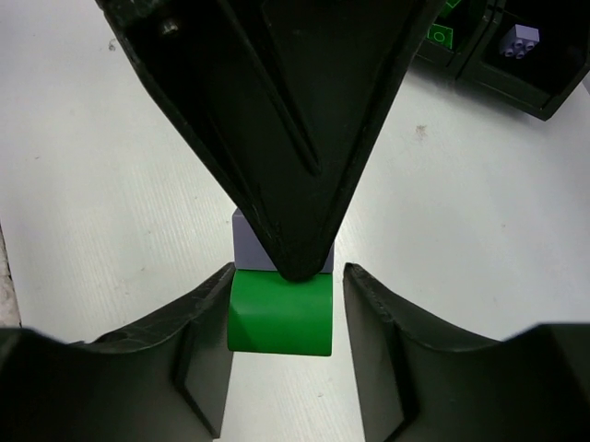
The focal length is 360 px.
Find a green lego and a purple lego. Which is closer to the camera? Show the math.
Green lego: at (281, 317), depth ≈ 10.9 cm
Purple lego: at (521, 39), depth ≈ 44.3 cm
Depths: 10.9 < 44.3
Closer: green lego
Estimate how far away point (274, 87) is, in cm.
8.2
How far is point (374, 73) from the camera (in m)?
0.08
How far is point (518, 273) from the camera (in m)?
0.39
